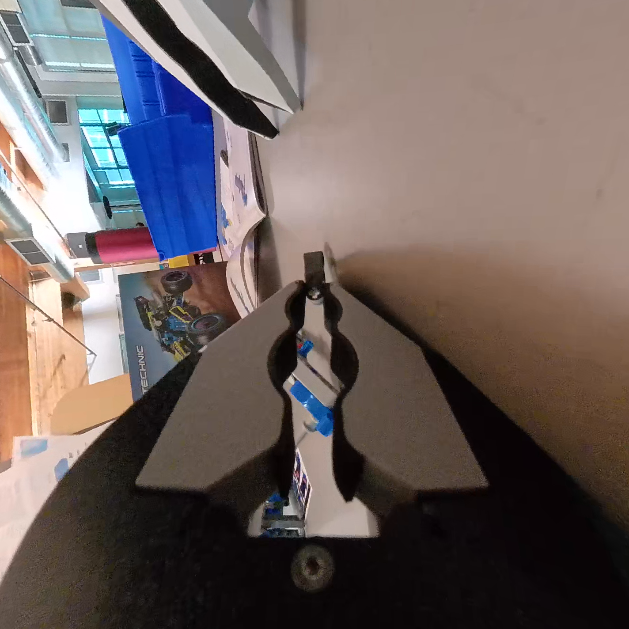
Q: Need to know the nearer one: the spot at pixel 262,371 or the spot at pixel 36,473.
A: The spot at pixel 262,371
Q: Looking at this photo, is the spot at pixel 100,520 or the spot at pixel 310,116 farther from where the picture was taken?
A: The spot at pixel 310,116
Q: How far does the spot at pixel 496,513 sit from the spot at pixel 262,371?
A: Approximately 5.7 centimeters
